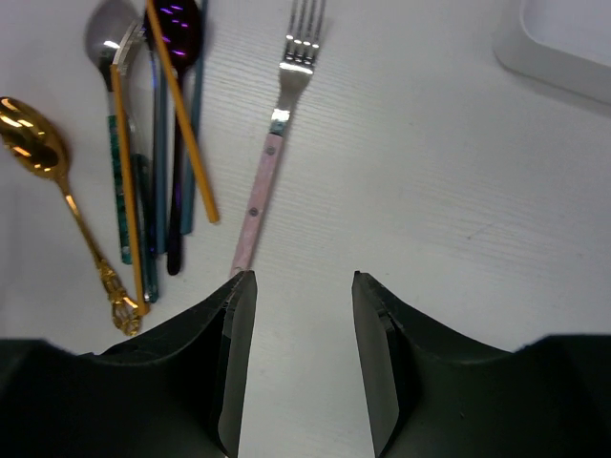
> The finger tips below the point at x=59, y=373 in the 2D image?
No
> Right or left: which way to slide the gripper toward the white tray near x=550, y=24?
right
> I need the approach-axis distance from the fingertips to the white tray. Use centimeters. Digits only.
18.6
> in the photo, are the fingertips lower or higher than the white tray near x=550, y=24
Lower
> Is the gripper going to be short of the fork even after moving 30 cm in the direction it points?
No
